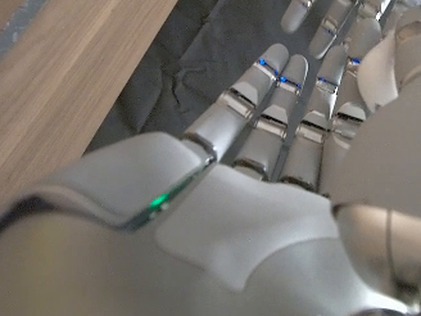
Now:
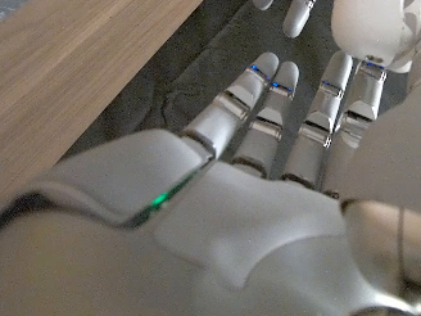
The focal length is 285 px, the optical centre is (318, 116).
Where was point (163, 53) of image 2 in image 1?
[165, 31]
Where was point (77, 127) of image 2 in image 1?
[97, 118]
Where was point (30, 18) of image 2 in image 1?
[40, 31]
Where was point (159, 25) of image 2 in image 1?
[158, 5]
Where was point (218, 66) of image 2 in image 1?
[222, 38]
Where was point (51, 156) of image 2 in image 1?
[79, 148]
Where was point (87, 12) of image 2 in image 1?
[90, 11]
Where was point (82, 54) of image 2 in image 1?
[91, 52]
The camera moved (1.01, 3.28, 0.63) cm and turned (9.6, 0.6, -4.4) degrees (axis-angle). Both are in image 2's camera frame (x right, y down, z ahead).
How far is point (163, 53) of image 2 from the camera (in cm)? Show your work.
Same point in image 1: (165, 31)
Lens distortion: small, but non-square pixels can throw off triangulation
Depth ≈ 52.3 cm
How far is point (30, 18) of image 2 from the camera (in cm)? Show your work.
Same point in image 1: (40, 31)
Lens distortion: small, but non-square pixels can throw off triangulation
Depth ≈ 23.7 cm
